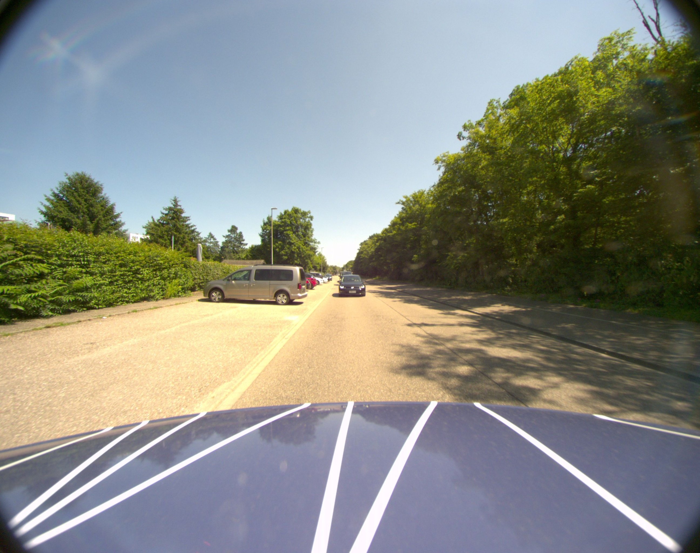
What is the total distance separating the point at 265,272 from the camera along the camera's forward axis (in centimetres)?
1134

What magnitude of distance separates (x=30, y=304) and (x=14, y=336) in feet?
5.35

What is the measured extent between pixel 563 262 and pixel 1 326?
1988cm

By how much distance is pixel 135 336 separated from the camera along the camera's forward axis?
5.99 m

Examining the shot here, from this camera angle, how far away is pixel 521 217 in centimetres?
1466

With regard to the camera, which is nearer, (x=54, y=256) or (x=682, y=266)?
(x=54, y=256)

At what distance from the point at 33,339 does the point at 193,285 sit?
8.83 metres

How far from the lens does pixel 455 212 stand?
18.3m

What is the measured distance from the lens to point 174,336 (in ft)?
19.9

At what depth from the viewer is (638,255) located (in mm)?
9106

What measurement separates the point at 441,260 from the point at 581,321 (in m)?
18.7

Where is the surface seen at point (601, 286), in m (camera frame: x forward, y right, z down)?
(10.46, 10.64, 0.33)

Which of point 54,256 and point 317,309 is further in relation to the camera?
point 317,309

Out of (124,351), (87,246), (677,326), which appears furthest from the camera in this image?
(87,246)

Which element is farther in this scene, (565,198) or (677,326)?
(565,198)

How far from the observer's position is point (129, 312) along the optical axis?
8610 mm

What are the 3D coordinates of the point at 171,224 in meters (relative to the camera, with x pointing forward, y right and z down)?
(34.63, -25.36, -7.70)

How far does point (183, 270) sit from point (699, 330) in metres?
18.8

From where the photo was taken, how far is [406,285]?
28735 mm

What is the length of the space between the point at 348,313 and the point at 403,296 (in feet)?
27.3

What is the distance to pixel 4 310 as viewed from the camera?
6.08m

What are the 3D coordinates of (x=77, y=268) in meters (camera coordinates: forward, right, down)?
(7.58, -8.45, -0.34)

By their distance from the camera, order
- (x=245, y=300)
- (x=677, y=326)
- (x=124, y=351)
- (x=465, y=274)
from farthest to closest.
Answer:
(x=465, y=274), (x=245, y=300), (x=677, y=326), (x=124, y=351)
